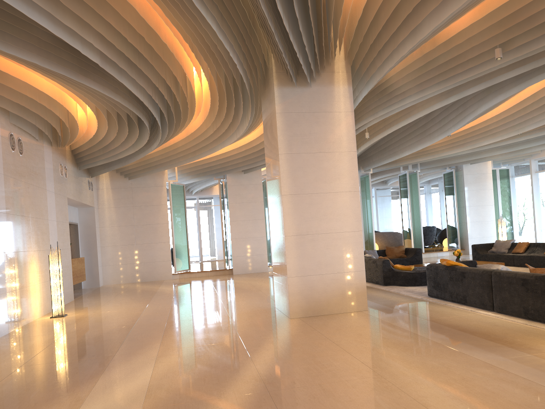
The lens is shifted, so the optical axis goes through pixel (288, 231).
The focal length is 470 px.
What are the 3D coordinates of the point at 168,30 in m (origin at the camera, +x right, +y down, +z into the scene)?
(-1.65, -2.76, 6.45)

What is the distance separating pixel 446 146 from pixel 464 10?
32.6 feet

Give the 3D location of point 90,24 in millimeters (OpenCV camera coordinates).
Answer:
(-2126, -2220, 5052)

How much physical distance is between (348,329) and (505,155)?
1334cm

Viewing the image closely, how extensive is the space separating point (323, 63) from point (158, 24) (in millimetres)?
2559

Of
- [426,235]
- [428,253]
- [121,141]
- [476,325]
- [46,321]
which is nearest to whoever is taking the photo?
[476,325]

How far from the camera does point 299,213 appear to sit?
23.6ft

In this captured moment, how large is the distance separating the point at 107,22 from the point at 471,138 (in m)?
11.3

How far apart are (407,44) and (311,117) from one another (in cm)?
183

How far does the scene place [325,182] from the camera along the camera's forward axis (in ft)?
23.9

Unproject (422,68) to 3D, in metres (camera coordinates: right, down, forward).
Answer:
(2.19, -2.66, 7.72)

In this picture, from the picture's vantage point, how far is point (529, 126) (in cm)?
1202

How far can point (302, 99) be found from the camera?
7243 millimetres

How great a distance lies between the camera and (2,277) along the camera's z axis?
7.52 m

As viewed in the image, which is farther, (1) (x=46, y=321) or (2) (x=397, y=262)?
(2) (x=397, y=262)

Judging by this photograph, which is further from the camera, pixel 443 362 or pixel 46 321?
pixel 46 321

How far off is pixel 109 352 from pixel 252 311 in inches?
111

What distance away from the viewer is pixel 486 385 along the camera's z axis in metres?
3.67

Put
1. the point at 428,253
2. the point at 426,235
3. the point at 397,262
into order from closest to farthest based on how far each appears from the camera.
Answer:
the point at 397,262, the point at 428,253, the point at 426,235

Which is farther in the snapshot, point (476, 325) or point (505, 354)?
point (476, 325)

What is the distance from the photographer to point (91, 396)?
160 inches

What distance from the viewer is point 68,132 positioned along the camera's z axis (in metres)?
10.9

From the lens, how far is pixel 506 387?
359 cm
